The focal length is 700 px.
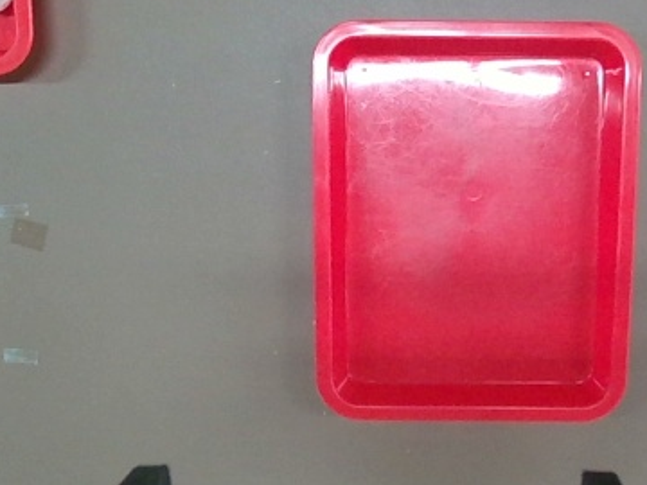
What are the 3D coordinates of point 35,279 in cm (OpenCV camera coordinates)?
(-25.1, 3.2, 65.8)

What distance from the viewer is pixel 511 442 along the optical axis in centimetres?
61.4

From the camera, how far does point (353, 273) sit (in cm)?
61.3

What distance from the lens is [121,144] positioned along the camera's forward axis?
24.70 inches

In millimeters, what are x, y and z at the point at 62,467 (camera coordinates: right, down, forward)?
(-237, 208, 683)

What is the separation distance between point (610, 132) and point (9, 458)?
2.016ft

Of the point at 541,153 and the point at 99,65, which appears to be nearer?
the point at 541,153

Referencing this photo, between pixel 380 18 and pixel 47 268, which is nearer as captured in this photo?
pixel 380 18

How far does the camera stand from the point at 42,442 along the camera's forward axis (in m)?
0.682

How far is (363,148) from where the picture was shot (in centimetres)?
59.5

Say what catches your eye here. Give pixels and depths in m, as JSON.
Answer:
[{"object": "tray", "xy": [469, 232], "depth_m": 0.591}]

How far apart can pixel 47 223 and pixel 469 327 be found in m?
0.381

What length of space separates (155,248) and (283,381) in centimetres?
16.2

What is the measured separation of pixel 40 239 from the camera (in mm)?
652

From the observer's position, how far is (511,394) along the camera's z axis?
23.34 inches

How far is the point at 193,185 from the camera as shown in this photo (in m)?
0.623

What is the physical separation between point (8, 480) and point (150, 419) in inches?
5.86

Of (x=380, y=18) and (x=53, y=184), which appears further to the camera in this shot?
(x=53, y=184)
